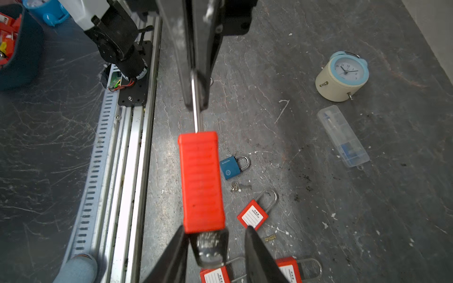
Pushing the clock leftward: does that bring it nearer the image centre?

yes

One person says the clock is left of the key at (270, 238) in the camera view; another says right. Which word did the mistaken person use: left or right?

left

